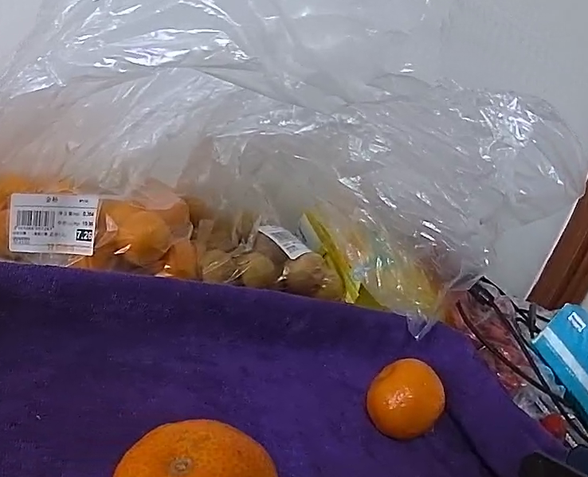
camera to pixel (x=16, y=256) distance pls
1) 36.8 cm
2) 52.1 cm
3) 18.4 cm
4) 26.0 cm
4) 26.0 cm
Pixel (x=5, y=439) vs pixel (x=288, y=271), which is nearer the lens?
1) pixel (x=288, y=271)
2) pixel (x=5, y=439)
2) pixel (x=5, y=439)
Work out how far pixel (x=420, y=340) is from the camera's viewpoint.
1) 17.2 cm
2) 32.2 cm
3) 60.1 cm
2) 32.2 cm
